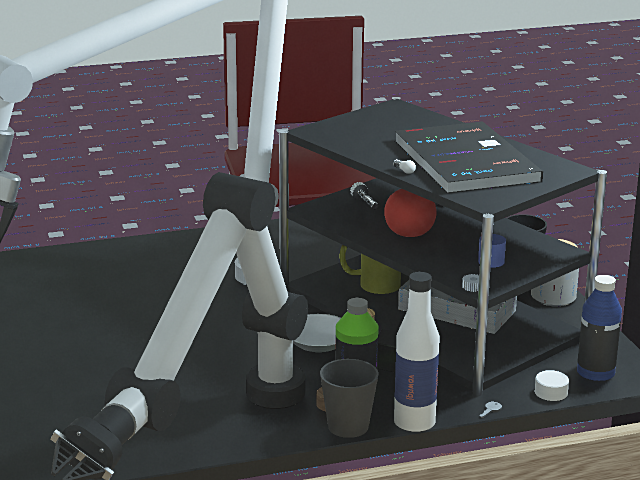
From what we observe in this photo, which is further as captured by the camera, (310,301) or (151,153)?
(151,153)

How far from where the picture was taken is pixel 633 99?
6132 millimetres

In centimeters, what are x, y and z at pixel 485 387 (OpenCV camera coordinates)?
(24.8, 22.1, 212.0)

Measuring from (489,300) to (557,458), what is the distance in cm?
42.8

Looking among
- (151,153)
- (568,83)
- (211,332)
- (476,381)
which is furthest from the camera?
(568,83)

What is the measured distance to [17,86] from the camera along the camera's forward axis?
1.99m

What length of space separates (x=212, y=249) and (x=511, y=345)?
597 millimetres

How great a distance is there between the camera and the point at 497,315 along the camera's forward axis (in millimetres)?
2243

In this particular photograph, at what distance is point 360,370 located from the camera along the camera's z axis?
202.2cm

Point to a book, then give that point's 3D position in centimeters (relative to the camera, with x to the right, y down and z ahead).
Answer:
(467,157), at (22.3, -12.5, 214.3)

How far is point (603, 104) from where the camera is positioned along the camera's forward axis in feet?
19.91

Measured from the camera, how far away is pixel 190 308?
1829 mm

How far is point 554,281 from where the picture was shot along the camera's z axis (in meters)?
2.34

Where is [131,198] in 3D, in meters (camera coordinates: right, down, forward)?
(-0.680, -0.150, 5.105)

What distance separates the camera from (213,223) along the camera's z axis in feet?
6.08

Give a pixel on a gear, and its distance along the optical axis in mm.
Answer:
(470, 282), 2077 mm

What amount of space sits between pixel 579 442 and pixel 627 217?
11.216 feet

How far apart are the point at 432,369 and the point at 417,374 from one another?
2.3 cm

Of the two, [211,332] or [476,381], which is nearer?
[476,381]
